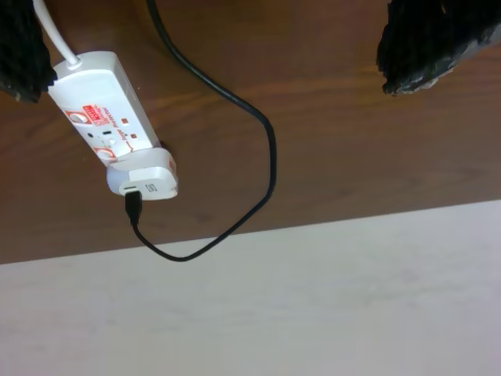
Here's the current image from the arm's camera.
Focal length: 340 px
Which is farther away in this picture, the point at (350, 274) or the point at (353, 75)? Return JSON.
{"estimate": "point at (350, 274)"}

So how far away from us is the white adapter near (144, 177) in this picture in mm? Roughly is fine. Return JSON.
{"estimate_mm": 328}

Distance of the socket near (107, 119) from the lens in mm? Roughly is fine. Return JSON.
{"estimate_mm": 296}

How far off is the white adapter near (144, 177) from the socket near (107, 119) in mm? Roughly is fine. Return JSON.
{"estimate_mm": 65}

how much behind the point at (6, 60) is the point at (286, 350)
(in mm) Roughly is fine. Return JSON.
{"estimate_mm": 445}

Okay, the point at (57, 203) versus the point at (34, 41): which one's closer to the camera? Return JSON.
{"estimate": "point at (34, 41)"}

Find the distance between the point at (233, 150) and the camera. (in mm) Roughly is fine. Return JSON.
{"estimate_mm": 405}

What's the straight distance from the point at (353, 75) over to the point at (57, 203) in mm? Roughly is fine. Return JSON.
{"estimate_mm": 405}

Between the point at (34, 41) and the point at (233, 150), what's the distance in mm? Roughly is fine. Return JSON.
{"estimate_mm": 328}

